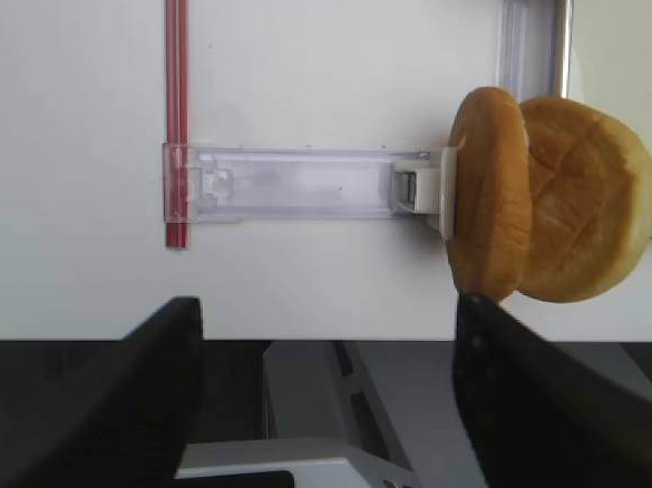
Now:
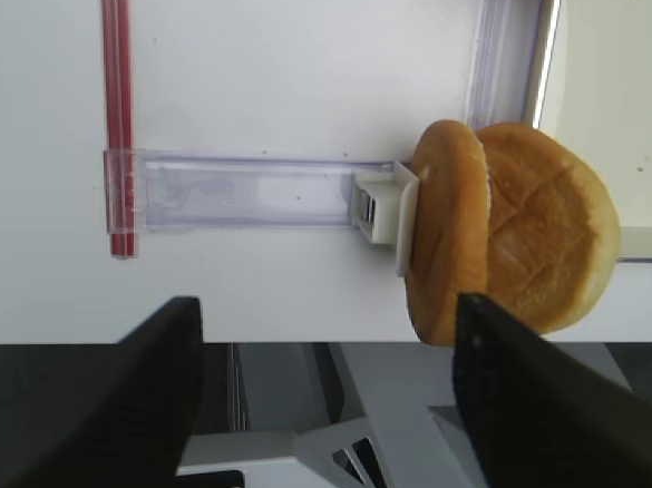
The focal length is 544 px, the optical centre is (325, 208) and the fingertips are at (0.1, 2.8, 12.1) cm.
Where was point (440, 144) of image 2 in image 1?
[474, 103]
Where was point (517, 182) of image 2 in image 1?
[551, 145]
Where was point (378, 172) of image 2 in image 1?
[415, 159]
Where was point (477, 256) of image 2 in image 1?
[519, 186]
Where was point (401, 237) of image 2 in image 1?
[444, 199]
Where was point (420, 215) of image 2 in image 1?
[460, 180]
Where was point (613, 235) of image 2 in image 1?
[651, 177]
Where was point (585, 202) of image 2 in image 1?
[620, 148]
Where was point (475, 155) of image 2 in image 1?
[509, 103]
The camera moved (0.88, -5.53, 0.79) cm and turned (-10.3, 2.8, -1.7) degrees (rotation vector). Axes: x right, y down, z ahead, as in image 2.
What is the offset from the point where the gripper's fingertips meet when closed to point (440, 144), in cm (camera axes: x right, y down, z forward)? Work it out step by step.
Match in image 1: (474, 103)
Lens distortion: small
With the camera's turn undone = (474, 103) rotated by (10.3, -2.8, 1.7) degrees = (457, 3)
Shift in y = 3 - 144 = -141 px
Pixels from centre = 3 - 208 = -205 px
Depth = (focal length · move down - pixels from centre · move ahead) / shift = (544 · (-5.53) - (-205) · 0.79) / (-141) = (-3008.32 - (-161.95)) / (-141) = -2846.37 / (-141) = 20.2 cm
Right of the camera = (x - centre x) · depth / focal length = (440 - 325) · 20.2 / 544 = 4.3 cm
Down from the camera = (y - centre y) · depth / focal length = (144 - 208) · 20.2 / 544 = -2.4 cm
Offset = (right, down, depth) - fingertips = (4.3, -2.4, 20.2) - (0.1, 2.8, 12.1) = (4.2, -5.2, 8.1) cm
If I closed now, would that point be between the fingertips? no
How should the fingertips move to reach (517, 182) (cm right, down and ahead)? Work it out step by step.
Match in image 1: (551, 145)
Lens distortion: small
With the camera's turn undone = (551, 145) rotated by (10.3, -2.8, 1.7) degrees = (531, 52)
Shift in y = 52 - 182 = -130 px
Pixels from centre = 52 - 208 = -156 px
Depth = (focal length · move down - pixels from centre · move ahead) / shift = (544 · (-5.53) - (-156) · 0.79) / (-130) = (-3008.32 - (-123.24)) / (-130) = -2885.08 / (-130) = 22.2 cm
Right of the camera = (x - centre x) · depth / focal length = (517 - 325) · 22.2 / 544 = 7.8 cm
Down from the camera = (y - centre y) · depth / focal length = (182 - 208) · 22.2 / 544 = -1.1 cm
Offset = (right, down, depth) - fingertips = (7.8, -1.1, 22.2) - (0.1, 2.8, 12.1) = (7.7, -3.9, 10.1) cm
If I closed now, would that point be between the fingertips? no
